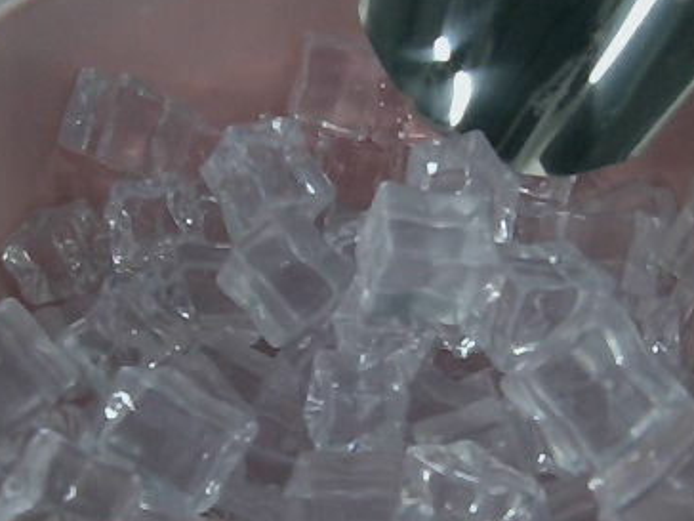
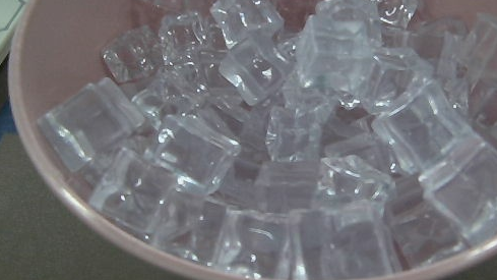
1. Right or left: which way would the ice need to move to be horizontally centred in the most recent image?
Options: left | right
right
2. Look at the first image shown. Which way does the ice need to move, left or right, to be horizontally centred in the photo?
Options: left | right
right
